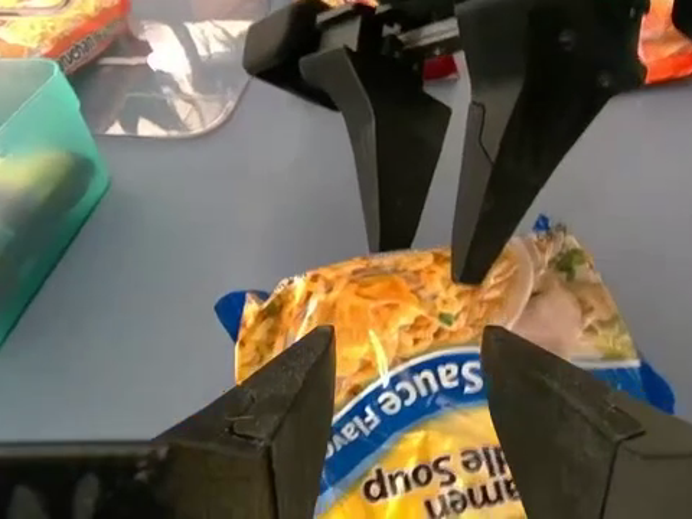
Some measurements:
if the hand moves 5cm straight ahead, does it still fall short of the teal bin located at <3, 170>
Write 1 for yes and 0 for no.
1

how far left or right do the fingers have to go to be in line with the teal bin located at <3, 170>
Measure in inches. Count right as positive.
-6.6

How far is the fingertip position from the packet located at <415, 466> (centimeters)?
3.8

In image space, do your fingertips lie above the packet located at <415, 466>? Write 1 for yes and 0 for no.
1

